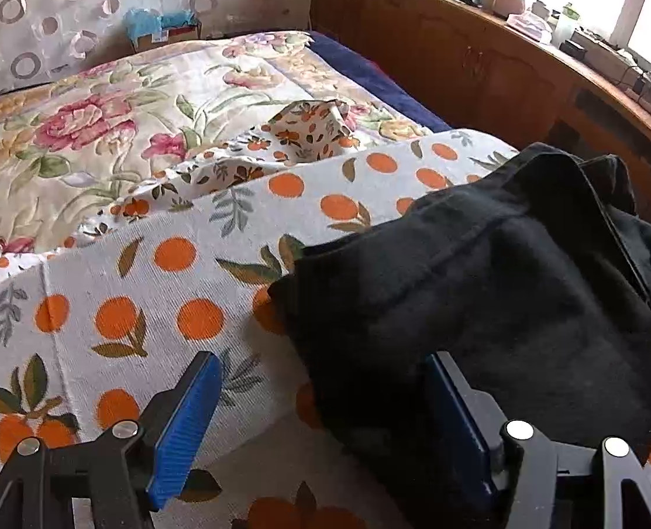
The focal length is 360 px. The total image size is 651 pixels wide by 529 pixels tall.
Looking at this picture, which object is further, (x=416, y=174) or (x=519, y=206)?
(x=416, y=174)

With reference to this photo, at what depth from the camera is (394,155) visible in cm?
23.9

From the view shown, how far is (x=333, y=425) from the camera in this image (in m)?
0.122

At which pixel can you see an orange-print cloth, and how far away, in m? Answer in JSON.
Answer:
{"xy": [115, 319], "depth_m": 0.137}

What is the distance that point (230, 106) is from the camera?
0.761m

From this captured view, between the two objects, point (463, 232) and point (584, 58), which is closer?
point (463, 232)

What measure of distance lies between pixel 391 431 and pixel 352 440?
0.015 metres

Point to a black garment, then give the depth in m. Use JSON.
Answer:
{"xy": [495, 297], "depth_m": 0.136}

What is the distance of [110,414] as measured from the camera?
111mm

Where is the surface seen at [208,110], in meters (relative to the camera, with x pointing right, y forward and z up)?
(-0.266, 0.741, 0.351)

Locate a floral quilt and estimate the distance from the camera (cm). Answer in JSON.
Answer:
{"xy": [96, 126], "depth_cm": 66.5}

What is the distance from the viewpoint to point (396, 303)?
12.8 centimetres

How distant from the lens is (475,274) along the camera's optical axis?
0.141m

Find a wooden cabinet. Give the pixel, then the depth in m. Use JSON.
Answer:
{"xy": [506, 62], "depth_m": 1.008}

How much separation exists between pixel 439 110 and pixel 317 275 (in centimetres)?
143.4

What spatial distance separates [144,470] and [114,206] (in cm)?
57.1

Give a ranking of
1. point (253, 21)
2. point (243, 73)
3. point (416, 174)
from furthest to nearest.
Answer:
point (253, 21) → point (243, 73) → point (416, 174)

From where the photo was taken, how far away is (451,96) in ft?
4.141

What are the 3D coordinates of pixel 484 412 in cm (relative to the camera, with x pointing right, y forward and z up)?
(4.0, 7.8, -3.7)

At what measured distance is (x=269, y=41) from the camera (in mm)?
1040

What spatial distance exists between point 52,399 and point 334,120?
670 mm
